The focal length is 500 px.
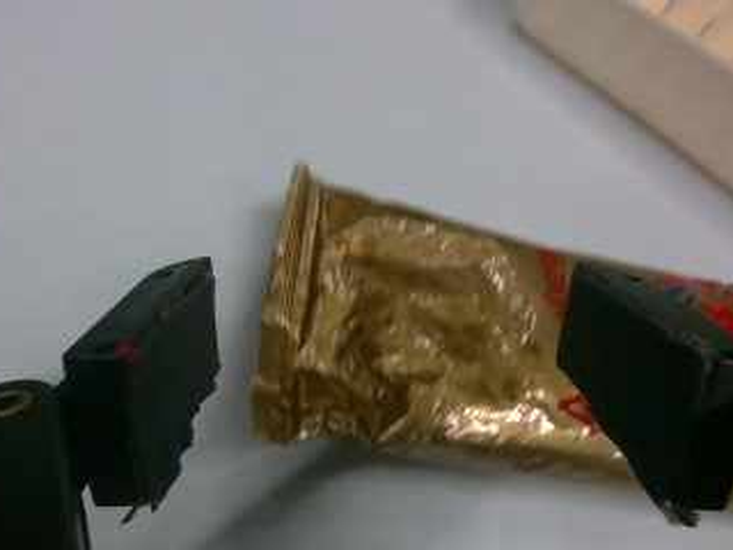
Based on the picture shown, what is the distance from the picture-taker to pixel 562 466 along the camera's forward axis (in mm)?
137

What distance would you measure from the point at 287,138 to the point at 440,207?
7.1cm

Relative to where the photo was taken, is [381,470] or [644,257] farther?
[644,257]

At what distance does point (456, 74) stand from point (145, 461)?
0.857 ft

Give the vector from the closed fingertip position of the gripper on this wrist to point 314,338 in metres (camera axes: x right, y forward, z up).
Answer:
(-0.019, 0.023, -0.010)

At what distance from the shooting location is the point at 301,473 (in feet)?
0.445

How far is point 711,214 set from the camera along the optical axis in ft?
0.857

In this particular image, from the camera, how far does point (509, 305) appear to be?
15.6cm

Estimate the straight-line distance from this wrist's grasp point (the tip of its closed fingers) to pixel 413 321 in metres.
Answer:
0.033

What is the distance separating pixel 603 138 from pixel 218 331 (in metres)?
0.233

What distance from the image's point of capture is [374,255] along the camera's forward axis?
6.16 inches

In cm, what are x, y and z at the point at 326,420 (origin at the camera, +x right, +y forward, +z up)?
(-1.0, 12.8, -3.7)

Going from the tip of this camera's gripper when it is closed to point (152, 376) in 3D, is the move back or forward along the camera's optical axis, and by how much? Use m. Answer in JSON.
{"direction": "back", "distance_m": 0.045}

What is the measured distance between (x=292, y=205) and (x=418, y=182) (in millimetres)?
77

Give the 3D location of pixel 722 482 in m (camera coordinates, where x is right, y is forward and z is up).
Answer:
(0.050, 0.072, -0.029)

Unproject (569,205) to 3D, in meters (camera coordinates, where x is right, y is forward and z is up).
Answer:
(0.094, 0.235, 0.032)

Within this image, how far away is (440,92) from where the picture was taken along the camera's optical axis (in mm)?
261

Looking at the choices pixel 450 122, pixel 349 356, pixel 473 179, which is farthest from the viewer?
pixel 450 122

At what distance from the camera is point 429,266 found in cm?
15.8

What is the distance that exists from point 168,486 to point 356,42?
9.91 inches

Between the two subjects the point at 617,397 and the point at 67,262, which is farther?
the point at 67,262

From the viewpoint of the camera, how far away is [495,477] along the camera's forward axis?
5.91 inches

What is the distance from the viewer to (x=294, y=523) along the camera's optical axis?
128 mm

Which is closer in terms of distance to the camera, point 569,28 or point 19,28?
point 19,28

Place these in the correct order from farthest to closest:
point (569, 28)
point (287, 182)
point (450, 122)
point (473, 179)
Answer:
point (569, 28) > point (450, 122) > point (473, 179) > point (287, 182)

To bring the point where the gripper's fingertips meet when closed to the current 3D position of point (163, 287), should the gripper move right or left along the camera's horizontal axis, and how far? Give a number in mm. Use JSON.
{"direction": "left", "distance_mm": 38}

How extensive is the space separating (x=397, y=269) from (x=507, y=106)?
15.9 cm
